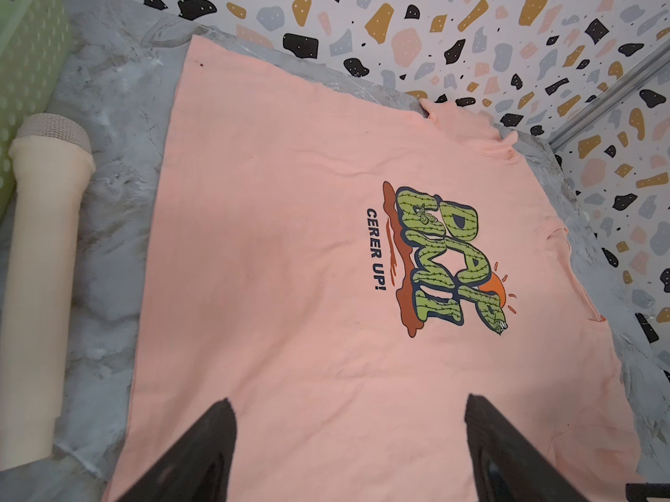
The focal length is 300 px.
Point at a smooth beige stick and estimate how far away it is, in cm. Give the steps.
Location: (41, 288)
Edges: (30, 462), (55, 115)
Span in the image = sqrt((55 - 30)^2 + (462 - 115)^2) = 348 px
True span ≈ 22.5 cm
Depth = focal length * true span / span in the image = 300 * 22.5 / 348 = 19.4 cm
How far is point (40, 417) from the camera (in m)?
0.183
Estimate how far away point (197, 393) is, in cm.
24.1
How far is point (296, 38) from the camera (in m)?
0.474
